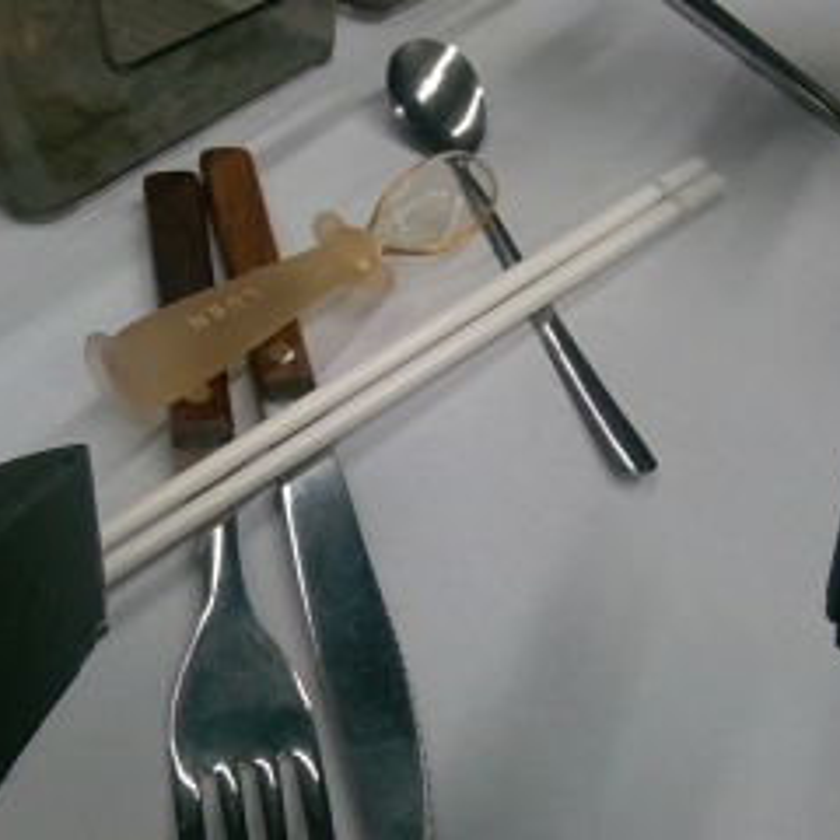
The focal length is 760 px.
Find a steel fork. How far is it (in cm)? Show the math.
Position in the image: (239, 698)
Endpoints: (176, 688), (298, 677)
Span in pixels = √((298 − 176)² + (688 − 677)²) = 122 px
Actual span ≈ 2.1 cm
Distance = focal length × actual span / span in pixels = 760 × 2.1 / 122 = 13.1 cm
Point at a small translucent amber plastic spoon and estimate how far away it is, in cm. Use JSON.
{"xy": [250, 306], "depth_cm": 16.7}
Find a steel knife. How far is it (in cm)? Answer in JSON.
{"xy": [355, 645], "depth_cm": 14.1}
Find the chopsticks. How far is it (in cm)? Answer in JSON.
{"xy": [407, 369], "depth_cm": 19.1}
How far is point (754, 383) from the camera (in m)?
0.204
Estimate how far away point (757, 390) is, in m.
0.202
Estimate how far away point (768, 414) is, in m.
0.197
